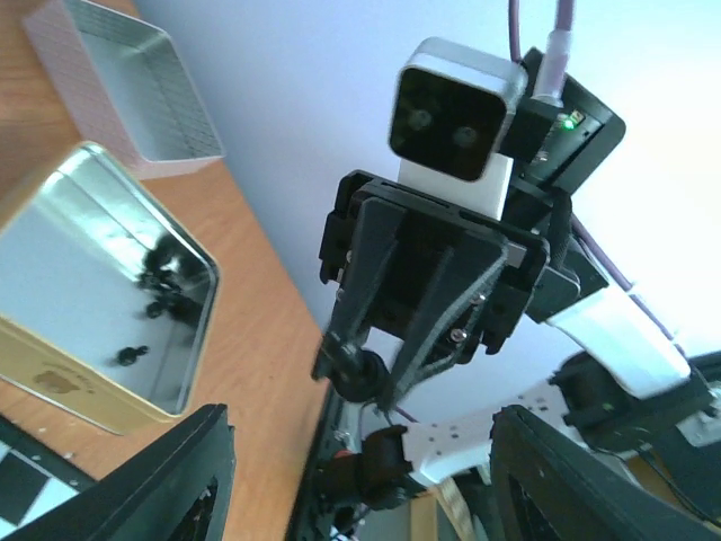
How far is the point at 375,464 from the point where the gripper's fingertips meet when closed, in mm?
495

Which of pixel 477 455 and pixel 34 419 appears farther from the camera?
pixel 477 455

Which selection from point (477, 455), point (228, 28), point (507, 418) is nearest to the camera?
point (507, 418)

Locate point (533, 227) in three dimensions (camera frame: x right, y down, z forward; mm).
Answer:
(109, -28, 272)

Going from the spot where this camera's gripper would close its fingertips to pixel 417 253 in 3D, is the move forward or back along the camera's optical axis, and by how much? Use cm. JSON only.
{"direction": "forward", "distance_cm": 10.5}

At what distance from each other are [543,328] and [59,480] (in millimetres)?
765

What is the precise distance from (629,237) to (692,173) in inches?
4.76

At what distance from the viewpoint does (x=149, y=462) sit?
0.07 meters

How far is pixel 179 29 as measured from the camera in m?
0.68

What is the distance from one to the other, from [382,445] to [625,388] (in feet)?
0.94

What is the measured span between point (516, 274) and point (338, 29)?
1.921 ft

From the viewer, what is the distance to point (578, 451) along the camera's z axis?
6.9 centimetres

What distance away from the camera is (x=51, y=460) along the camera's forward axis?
0.29 meters

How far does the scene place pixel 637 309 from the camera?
0.34 m

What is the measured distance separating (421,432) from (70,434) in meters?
0.37

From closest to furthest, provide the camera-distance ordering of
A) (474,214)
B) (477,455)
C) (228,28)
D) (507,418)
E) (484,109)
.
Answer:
(507,418) → (484,109) → (474,214) → (477,455) → (228,28)

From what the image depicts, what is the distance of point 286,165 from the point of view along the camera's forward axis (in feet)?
2.44

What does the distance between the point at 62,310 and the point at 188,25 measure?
0.52 metres

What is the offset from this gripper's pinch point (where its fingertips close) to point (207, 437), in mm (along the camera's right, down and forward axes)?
(-30, -3, -12)

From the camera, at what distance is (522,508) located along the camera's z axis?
0.272ft

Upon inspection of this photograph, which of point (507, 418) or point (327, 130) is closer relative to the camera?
point (507, 418)

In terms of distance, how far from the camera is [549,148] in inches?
9.23

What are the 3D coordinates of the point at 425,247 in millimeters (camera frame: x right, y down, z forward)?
(30, -11, 197)

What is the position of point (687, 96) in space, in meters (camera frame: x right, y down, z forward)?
(0.456, -0.242, 0.601)

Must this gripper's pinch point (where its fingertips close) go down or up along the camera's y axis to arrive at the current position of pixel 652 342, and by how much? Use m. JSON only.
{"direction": "down", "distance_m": 0.023}

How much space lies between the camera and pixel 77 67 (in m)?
0.41

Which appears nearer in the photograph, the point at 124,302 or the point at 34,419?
the point at 34,419
